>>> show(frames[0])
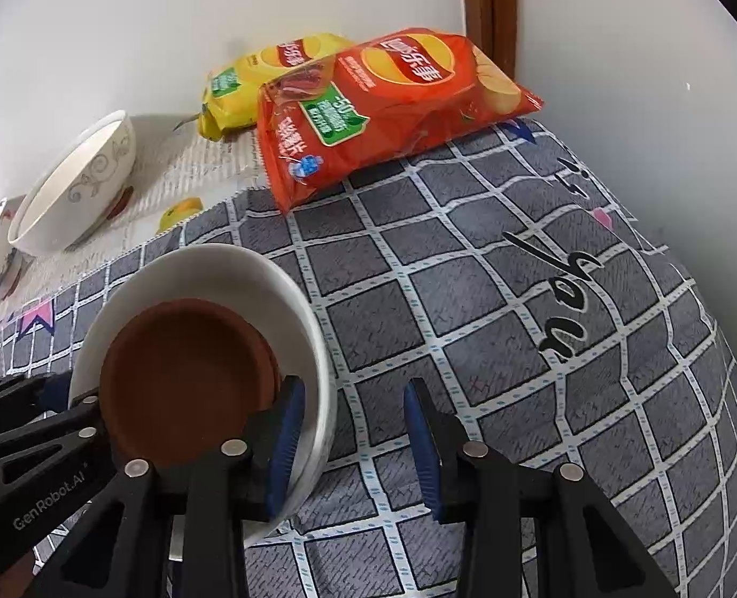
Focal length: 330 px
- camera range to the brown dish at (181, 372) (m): 0.114
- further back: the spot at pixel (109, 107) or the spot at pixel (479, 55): spot at pixel (109, 107)
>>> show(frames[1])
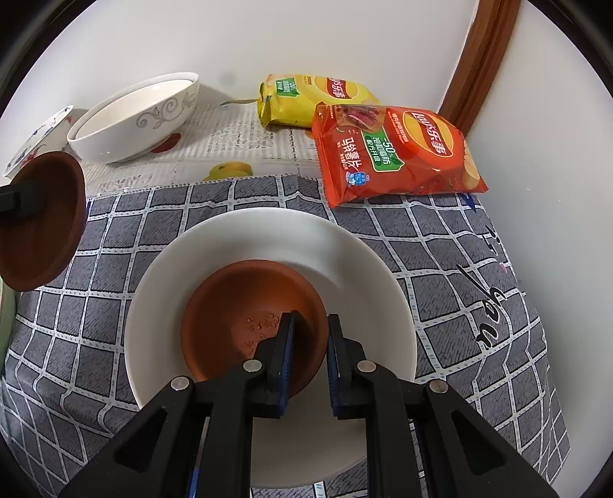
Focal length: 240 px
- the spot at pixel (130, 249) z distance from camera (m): 0.148
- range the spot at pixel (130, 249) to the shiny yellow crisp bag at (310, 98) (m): 0.250
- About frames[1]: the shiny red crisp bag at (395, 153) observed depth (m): 0.178
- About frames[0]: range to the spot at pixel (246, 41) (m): 0.280
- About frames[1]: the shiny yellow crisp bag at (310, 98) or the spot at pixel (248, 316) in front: spot at pixel (248, 316)
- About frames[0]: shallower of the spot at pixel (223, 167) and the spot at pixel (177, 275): spot at pixel (177, 275)
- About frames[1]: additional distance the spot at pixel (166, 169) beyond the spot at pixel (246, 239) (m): 0.077
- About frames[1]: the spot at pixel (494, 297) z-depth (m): 0.159
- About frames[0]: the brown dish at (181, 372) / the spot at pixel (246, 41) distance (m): 0.380
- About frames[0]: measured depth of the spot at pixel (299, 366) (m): 0.119
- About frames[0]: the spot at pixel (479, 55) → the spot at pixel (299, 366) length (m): 0.232
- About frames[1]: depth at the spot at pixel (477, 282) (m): 0.172
